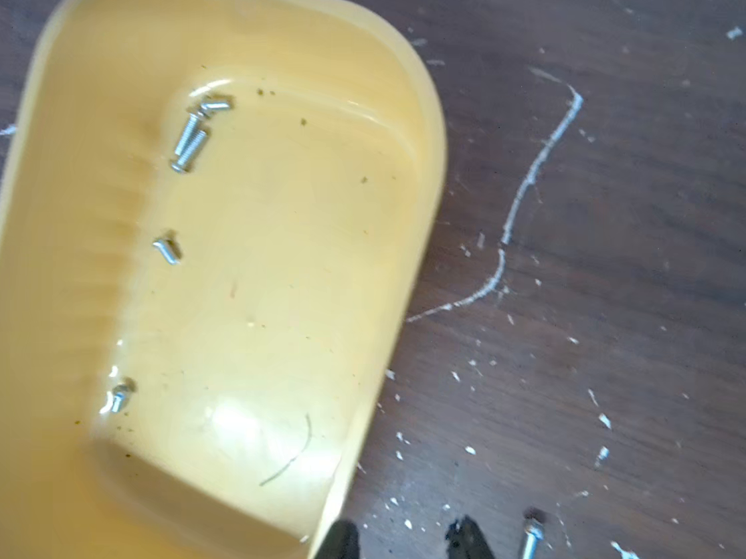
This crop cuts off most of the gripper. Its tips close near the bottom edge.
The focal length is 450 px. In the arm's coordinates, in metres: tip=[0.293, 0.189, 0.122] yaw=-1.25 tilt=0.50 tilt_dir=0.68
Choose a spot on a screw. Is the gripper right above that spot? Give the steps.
Screw: at (531, 523)
Where the gripper would land: (444, 415)
Gap right in the image ≈ 0.040 m
Gap up in the image ≈ -0.043 m
Image right, in the arm's axes = (cos(yaw), sin(yaw)) = (cos(-1.25), sin(-1.25)) = (0.315, -0.949)
Image up, in the arm's axes = (-sin(yaw), cos(yaw)) = (0.949, 0.315)
Move = gap right × image right + gap up × image up = 0.040 × (0.315, -0.949) + (-0.043) × (0.949, 0.315) = (-0.028, -0.052) m
New position = tip + move = (0.293, 0.189) + (-0.028, -0.052) = (0.265, 0.137) m
Length of the move = √((-0.028)² + (-0.052)²) = 0.059 m
Lined up (within 0.02 m)? 0.059 ≥ 0.02, so no
